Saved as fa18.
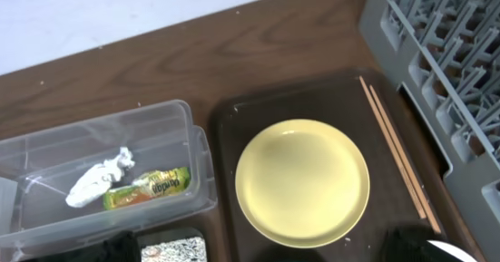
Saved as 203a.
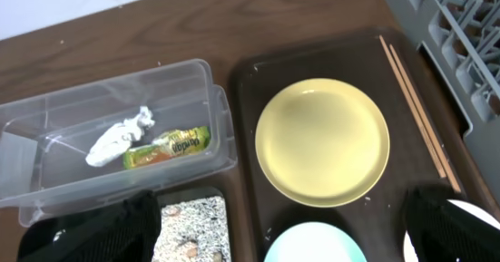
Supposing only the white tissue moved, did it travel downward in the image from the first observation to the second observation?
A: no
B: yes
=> A
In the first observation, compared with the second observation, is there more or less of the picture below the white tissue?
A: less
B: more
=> A
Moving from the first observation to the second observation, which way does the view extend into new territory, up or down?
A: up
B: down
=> B
